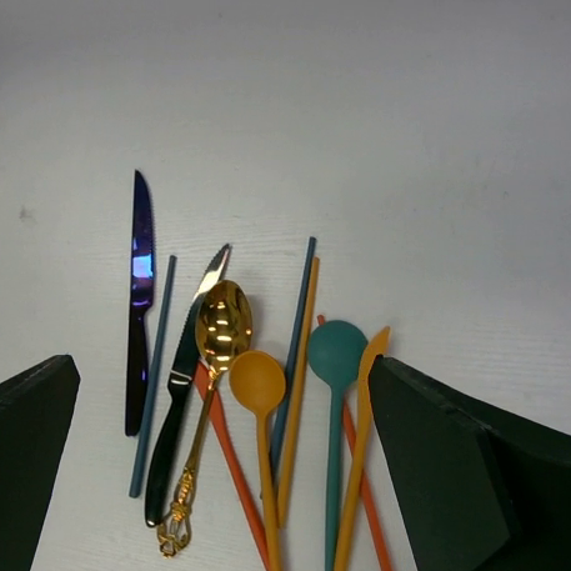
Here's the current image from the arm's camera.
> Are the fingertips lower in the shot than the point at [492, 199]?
Yes
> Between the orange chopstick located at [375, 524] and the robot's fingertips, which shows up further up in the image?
The robot's fingertips
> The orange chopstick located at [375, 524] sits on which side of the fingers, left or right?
Right
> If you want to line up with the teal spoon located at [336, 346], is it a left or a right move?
Right
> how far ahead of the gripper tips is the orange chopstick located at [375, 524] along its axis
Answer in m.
0.014 m
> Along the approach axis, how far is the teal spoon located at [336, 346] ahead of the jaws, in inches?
4.3 in
